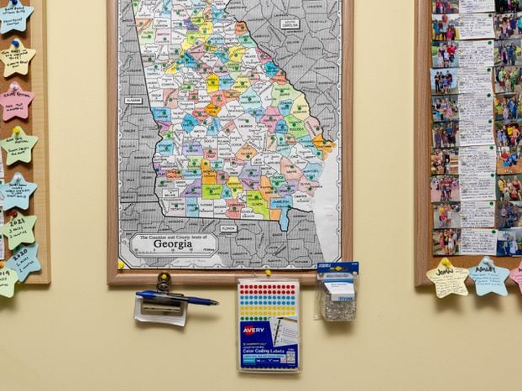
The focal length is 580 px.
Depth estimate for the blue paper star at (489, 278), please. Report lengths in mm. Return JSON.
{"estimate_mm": 1061}
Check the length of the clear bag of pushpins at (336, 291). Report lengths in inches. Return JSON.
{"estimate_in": 4.2}
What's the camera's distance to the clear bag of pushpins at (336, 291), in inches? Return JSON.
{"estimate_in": 40.4}
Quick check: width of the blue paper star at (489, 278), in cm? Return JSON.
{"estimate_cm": 7.4}
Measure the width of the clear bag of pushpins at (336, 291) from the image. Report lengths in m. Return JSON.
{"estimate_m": 0.075}
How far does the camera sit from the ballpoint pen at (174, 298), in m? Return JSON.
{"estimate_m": 1.048}
